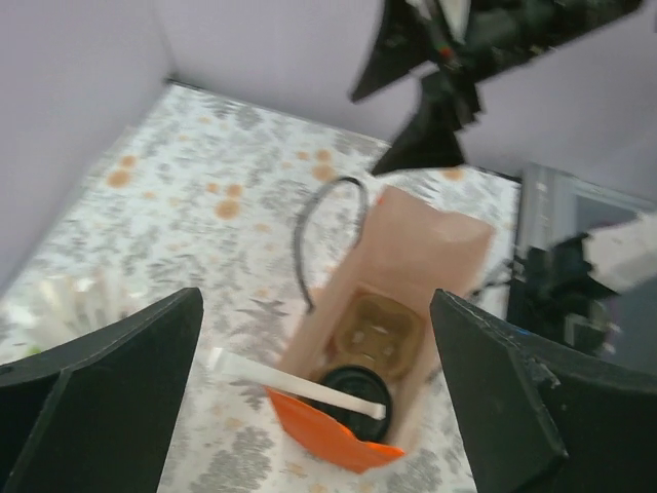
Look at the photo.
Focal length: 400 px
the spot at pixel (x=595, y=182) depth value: 0.739 meters
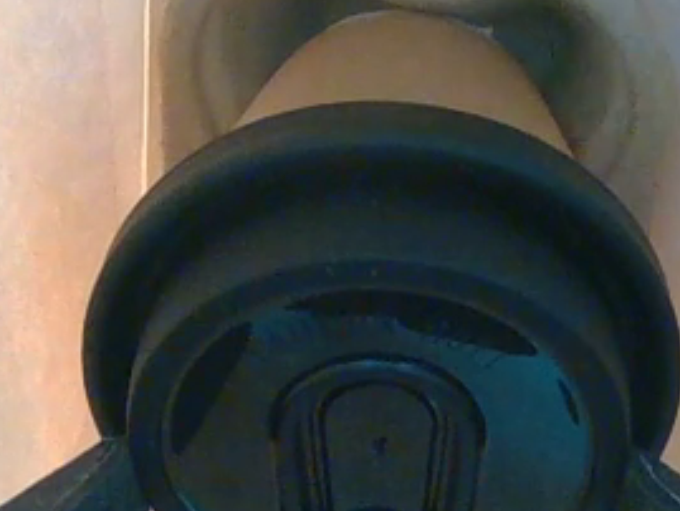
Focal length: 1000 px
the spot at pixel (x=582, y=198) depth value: 0.125 meters
